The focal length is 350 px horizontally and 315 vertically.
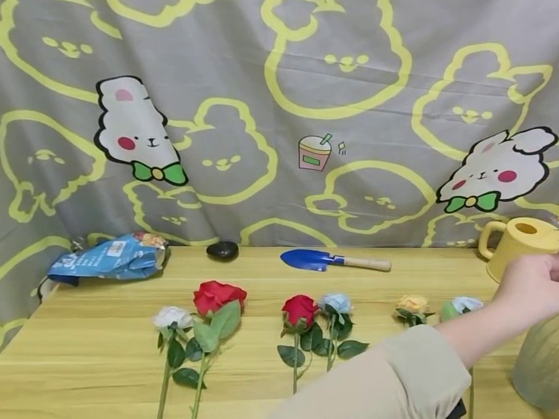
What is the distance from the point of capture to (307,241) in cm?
70.9

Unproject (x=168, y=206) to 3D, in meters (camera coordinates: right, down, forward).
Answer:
(-0.199, -0.006, 0.680)

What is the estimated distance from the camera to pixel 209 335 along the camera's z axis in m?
0.500

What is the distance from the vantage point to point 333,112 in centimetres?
52.7

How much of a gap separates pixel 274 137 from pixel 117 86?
0.230 metres

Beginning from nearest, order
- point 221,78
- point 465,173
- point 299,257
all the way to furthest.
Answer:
point 221,78, point 465,173, point 299,257

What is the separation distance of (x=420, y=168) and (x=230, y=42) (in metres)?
0.352

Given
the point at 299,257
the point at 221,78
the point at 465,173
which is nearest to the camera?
the point at 221,78

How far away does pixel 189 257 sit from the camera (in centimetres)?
69.4

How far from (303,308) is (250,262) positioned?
0.190 metres

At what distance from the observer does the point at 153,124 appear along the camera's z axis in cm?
57.5

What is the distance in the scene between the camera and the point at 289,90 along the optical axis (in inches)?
20.13

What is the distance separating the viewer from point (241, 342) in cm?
52.6

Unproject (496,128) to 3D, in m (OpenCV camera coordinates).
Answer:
(0.337, -0.142, 0.506)

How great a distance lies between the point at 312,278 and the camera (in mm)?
626

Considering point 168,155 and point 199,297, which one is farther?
point 168,155

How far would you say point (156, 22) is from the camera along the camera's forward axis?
0.471m

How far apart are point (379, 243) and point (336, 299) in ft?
0.701

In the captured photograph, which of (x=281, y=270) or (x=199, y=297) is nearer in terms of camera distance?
(x=199, y=297)

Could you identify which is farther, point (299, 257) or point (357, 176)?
point (299, 257)

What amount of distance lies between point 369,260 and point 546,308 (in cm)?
38.0

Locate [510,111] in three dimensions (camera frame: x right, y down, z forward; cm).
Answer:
(34.6, -16.6, 48.6)

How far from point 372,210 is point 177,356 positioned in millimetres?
406
